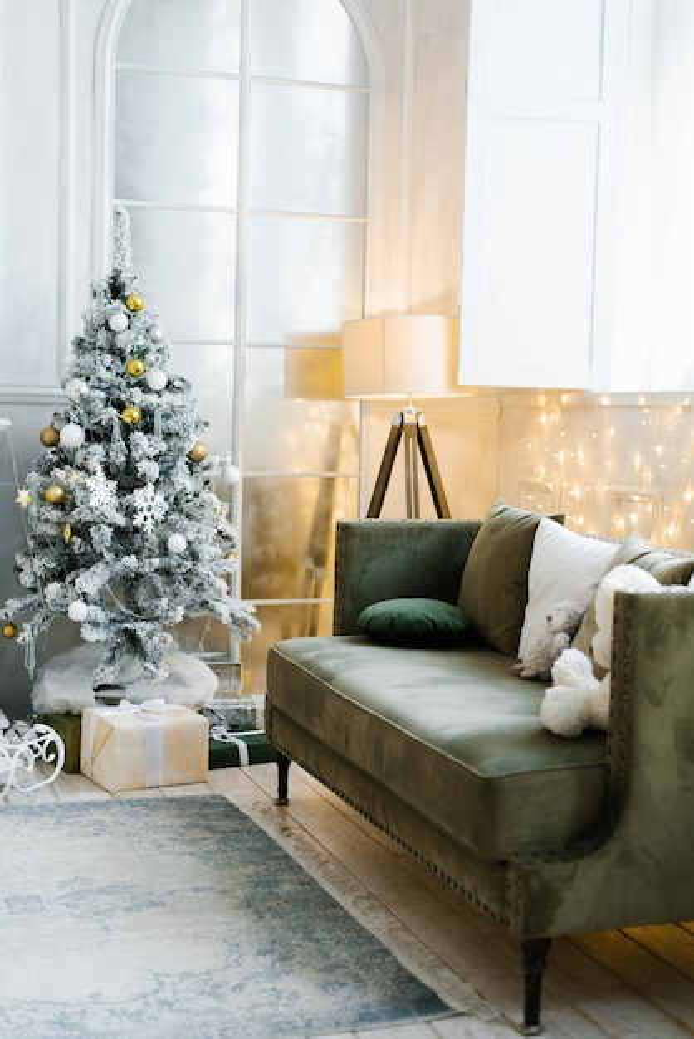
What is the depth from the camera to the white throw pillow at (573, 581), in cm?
361.3
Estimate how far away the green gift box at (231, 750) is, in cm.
453.1
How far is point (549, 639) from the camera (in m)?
3.412
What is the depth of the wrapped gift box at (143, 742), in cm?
425.8
